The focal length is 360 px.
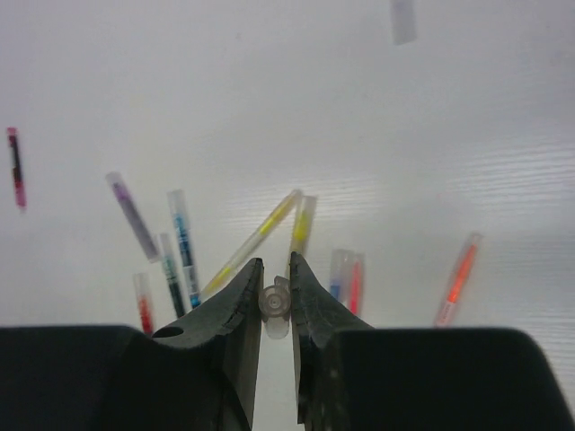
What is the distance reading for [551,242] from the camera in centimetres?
24.3

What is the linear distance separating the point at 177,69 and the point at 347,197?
229 millimetres

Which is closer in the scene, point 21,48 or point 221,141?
point 221,141

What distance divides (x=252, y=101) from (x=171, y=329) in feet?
0.962

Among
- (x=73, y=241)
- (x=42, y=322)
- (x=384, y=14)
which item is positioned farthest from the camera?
(x=42, y=322)

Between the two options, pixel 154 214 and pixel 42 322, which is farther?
pixel 42 322

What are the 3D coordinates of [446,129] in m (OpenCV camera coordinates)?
(0.119, -0.067, 0.268)

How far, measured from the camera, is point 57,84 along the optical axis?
453 mm

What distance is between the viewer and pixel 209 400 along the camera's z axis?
5.9 cm

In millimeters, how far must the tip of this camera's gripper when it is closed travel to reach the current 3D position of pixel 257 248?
191

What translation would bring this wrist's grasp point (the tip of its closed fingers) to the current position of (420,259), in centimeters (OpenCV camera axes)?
(10.9, 1.3, 12.9)

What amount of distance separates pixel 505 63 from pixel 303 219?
0.193 meters

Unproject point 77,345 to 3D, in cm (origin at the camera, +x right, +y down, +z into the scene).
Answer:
(-2.1, 1.3, 3.4)

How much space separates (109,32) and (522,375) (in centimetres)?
50.4

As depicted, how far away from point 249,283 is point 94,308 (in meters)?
0.408

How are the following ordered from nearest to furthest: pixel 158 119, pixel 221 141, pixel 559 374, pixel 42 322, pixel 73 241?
pixel 559 374
pixel 221 141
pixel 158 119
pixel 73 241
pixel 42 322

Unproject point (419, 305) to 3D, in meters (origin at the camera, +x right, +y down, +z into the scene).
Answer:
(0.103, 0.070, 0.279)

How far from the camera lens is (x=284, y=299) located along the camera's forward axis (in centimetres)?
13.5

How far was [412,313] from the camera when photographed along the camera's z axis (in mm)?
281

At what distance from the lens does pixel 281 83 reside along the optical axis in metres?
0.323

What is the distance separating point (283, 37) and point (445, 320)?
0.912 feet

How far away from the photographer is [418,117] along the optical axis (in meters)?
0.276

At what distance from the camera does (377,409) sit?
0.031 meters

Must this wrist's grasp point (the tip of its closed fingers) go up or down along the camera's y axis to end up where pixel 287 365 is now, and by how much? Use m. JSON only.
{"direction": "down", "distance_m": 0.118}

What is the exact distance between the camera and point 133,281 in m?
0.406

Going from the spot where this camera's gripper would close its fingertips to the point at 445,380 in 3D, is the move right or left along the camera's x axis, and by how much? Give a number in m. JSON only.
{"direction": "right", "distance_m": 0.020}

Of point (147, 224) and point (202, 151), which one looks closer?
point (202, 151)
